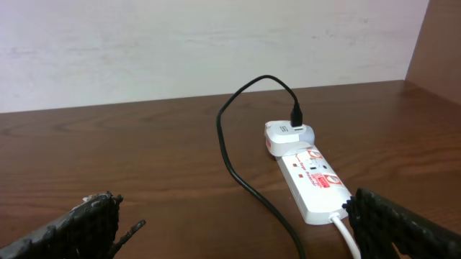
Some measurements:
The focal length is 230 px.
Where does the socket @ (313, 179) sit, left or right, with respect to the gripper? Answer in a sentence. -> The side of the gripper that the socket @ (313, 179) is on is the right.
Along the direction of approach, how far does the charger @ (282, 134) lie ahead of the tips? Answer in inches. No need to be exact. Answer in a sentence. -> The charger @ (282, 134) lies ahead of the gripper tips, along the gripper axis, by 9 inches.
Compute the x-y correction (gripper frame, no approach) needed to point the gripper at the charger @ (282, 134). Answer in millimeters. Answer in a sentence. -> The in-plane displacement from the gripper axis to the charger @ (282, 134) amounts to 77 millimeters to the right and 80 millimeters down.
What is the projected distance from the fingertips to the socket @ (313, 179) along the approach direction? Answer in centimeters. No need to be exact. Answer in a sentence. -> Looking down the gripper's axis, the fingertips are behind the socket @ (313, 179) by 18 centimeters.
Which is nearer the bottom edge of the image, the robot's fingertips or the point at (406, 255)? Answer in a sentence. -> The point at (406, 255) is nearer the bottom of the image than the robot's fingertips.
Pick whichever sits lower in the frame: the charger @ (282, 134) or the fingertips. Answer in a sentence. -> In the frame, the fingertips appear lower than the charger @ (282, 134).
